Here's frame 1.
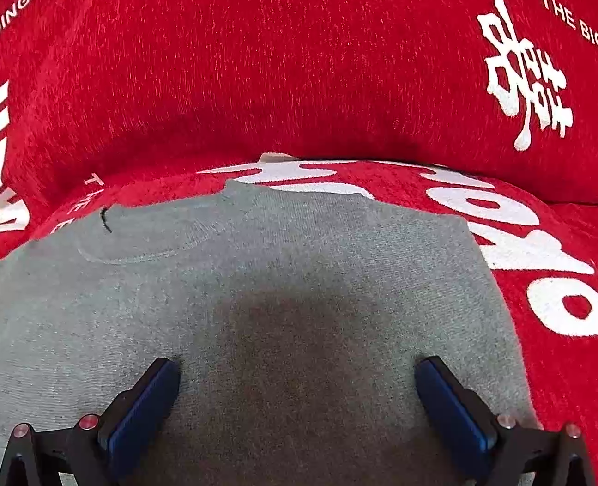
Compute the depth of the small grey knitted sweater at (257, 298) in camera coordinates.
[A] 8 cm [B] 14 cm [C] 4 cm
B
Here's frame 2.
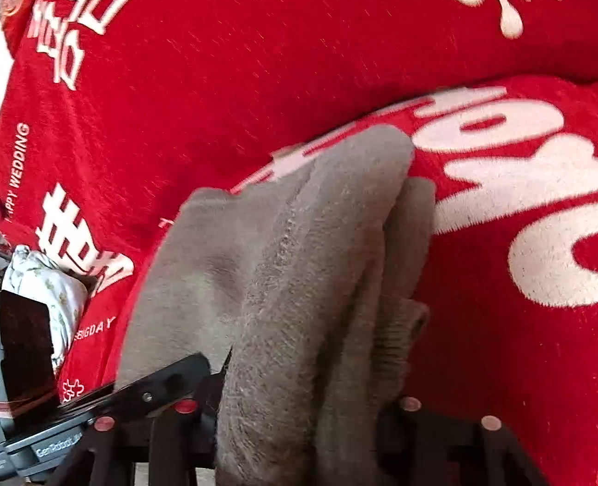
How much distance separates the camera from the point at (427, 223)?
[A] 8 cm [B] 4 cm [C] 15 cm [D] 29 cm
C
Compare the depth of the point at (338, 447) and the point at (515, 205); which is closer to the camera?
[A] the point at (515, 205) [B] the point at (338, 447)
B
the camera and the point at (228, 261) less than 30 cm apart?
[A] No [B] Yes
B
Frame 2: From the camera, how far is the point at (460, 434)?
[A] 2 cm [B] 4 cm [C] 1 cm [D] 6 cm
D
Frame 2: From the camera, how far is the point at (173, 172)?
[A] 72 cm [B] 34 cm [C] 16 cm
B
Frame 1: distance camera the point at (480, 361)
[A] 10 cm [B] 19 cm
A
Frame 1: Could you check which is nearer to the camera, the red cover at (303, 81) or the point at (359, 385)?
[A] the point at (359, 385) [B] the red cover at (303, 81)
A
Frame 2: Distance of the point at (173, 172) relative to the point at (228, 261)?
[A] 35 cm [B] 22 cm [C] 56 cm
B
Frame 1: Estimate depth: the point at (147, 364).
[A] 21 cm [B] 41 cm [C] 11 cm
C
